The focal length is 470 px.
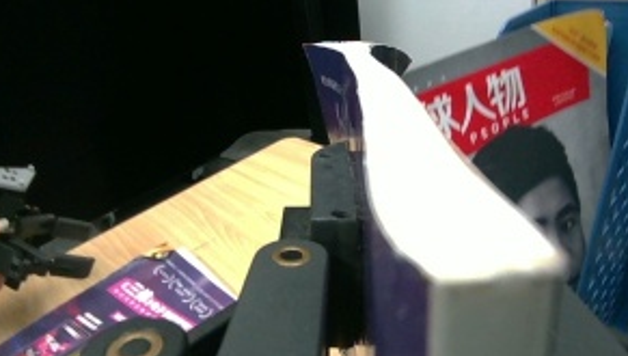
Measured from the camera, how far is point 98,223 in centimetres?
169.8

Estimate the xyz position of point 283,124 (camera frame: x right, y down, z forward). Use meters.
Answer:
(-0.129, -0.236, 2.030)

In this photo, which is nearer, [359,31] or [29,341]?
[29,341]

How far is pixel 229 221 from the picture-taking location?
65.0cm

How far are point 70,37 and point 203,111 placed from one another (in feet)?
1.790

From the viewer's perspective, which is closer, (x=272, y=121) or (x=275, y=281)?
(x=275, y=281)

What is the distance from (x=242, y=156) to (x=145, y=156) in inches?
17.35

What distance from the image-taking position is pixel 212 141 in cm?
188.4

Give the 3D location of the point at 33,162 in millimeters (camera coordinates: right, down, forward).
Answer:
(-839, -47, 1421)

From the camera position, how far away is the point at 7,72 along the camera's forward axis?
127.5 centimetres

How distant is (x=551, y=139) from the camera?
322mm

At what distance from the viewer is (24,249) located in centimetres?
48.2

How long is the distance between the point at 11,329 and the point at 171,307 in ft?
0.638

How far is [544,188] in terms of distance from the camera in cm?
32.1

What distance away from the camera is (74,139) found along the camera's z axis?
4.847 feet

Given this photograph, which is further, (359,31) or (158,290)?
(359,31)

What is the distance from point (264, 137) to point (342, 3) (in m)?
0.692

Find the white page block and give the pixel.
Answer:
[445,227]
